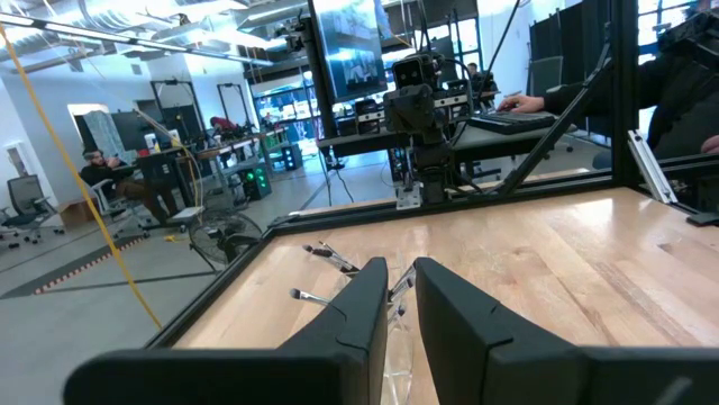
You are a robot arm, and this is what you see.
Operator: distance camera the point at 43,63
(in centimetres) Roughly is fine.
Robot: 439 cm
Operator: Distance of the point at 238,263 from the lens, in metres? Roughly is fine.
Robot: 0.68 m
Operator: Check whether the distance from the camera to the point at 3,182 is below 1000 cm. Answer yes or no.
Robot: yes
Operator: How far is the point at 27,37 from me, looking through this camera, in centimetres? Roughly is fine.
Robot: 397 cm
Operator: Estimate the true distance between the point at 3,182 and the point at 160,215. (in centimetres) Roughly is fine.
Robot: 247 cm
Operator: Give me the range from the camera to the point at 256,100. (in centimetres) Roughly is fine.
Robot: 517 cm
